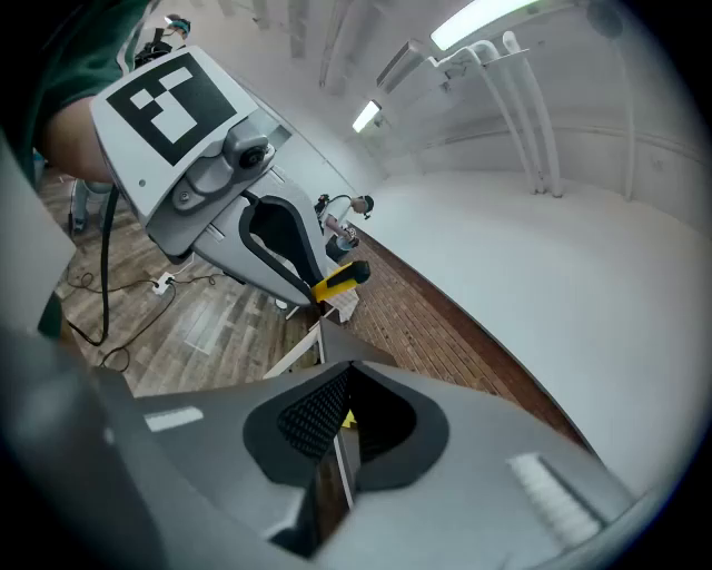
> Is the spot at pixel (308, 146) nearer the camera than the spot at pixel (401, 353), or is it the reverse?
For the spot at pixel (308, 146) versus the spot at pixel (401, 353), closer to the camera is the spot at pixel (401, 353).
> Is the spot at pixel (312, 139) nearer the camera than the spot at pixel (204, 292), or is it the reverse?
For the spot at pixel (312, 139) versus the spot at pixel (204, 292), closer to the camera is the spot at pixel (204, 292).
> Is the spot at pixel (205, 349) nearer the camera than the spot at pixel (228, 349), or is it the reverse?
For the spot at pixel (205, 349) versus the spot at pixel (228, 349), closer to the camera is the spot at pixel (205, 349).
